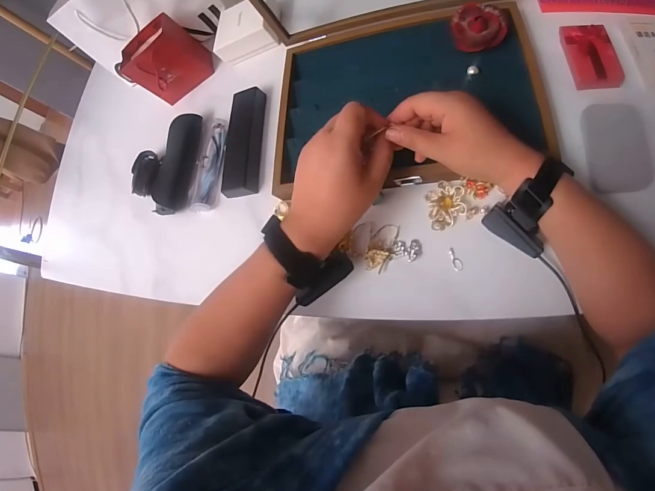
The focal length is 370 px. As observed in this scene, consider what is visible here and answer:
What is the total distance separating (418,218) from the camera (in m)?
0.42

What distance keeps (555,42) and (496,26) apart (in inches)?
3.60

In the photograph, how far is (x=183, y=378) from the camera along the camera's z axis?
0.32 m

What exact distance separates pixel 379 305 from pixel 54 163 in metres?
1.15

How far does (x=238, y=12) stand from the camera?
1.876ft

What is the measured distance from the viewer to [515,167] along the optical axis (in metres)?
0.30

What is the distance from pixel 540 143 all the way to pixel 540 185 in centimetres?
8.3

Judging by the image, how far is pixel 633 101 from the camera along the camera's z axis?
29.6cm

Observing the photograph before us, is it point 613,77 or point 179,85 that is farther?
point 179,85

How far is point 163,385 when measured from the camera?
0.31 m

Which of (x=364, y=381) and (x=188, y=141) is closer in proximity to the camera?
(x=364, y=381)

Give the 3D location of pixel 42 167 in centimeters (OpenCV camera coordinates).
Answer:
(-95.5, -22.9, 93.5)

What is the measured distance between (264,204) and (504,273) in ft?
1.08

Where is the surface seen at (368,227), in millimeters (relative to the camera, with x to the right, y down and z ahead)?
(49, -22, 442)

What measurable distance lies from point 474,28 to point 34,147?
1.22 metres

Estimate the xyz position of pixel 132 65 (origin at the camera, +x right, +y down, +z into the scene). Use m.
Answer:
(-0.365, -0.319, 0.550)

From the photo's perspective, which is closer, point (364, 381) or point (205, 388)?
point (205, 388)

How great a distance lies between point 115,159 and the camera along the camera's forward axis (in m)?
0.74

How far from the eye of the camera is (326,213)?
1.097 feet

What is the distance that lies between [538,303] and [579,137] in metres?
0.20

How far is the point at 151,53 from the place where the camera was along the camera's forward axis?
0.54m
